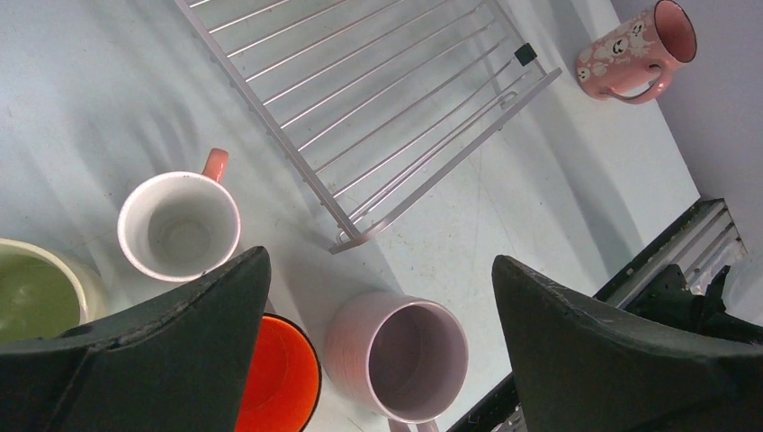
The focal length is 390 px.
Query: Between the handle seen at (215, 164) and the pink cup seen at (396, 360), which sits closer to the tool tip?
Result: The handle is nearer.
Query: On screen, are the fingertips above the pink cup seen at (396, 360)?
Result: Yes.
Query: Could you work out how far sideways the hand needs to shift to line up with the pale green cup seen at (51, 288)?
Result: Should be 234 mm left.
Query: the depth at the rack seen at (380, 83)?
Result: 423 mm, roughly.
